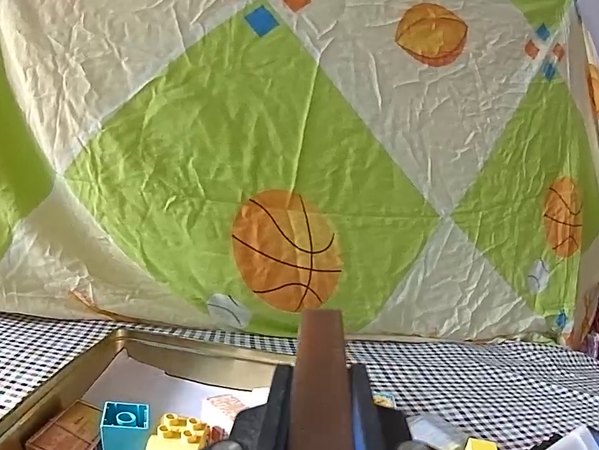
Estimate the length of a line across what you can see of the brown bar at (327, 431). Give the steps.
Physical size ≈ 1.6 cm
Endpoints: (288, 435), (352, 429)
Size in the image = sqrt((352 - 288)^2 + (435 - 429)^2) = 64 px
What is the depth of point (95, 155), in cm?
41.0
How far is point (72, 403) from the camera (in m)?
0.257
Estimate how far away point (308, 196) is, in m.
0.505
